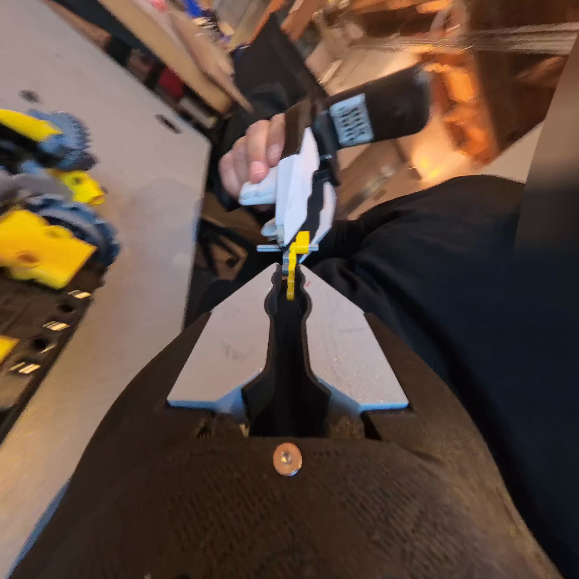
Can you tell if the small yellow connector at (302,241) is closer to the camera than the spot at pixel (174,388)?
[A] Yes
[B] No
B

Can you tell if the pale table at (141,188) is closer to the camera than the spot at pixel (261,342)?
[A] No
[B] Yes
A

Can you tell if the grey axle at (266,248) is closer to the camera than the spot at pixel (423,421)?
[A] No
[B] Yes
A

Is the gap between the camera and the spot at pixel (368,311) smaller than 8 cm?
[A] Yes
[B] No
B

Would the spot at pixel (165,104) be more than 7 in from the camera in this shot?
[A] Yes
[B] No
A

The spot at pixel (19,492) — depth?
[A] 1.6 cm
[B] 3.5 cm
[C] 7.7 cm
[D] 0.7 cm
C

